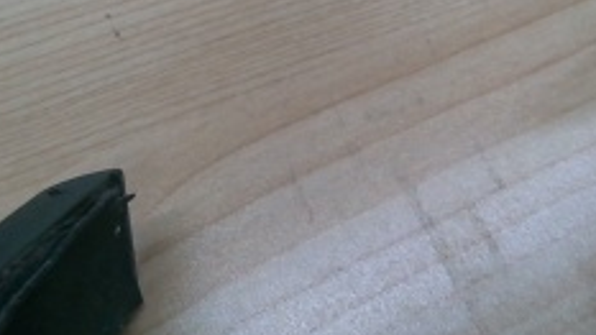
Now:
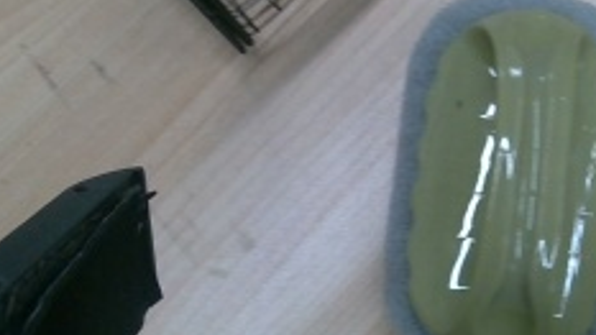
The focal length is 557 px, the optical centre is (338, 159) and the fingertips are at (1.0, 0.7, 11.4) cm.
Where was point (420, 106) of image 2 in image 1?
out of view
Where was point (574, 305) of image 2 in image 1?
out of view
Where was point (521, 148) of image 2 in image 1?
out of view
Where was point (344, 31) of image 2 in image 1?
out of view
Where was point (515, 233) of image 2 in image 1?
out of view
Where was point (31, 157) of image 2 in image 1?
[186, 14]
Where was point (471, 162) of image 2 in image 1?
out of view
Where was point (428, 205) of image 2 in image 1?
out of view
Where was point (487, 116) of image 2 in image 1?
out of view
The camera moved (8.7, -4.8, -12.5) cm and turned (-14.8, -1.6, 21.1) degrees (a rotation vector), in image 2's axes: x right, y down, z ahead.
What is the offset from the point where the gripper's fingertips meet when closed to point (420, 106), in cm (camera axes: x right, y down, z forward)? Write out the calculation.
In image 1: out of view, so can't triangulate
Depth by eye ≈ 20.1 cm
Right of the camera = (x − centre x) × depth / focal length = (420 − 338) × 20.1 / 557 = 3.0 cm
Down from the camera = (y − centre y) × depth / focal length = (106 − 159) × 20.1 / 557 = -1.9 cm
From the fingertips = (right, down, depth) − fingertips = (3.0, -1.9, 20.1) − (1.0, 0.7, 11.4) = (2.0, -2.6, 8.7) cm
Would the fingertips close on that exact spot? no
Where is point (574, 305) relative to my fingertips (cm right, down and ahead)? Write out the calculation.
In image 1: out of view, so can't triangulate
Depth by eye ≈ 16.9 cm
Right of the camera = (x − centre x) × depth / focal length = (574 − 338) × 16.9 / 557 = 7.2 cm
Down from the camera = (y − centre y) × depth / focal length = (305 − 159) × 16.9 / 557 = 4.4 cm
From the fingertips = (right, down, depth) − fingertips = (7.2, 4.4, 16.9) − (1.0, 0.7, 11.4) = (6.2, 3.7, 5.5) cm
Would the fingertips close on that exact spot? no
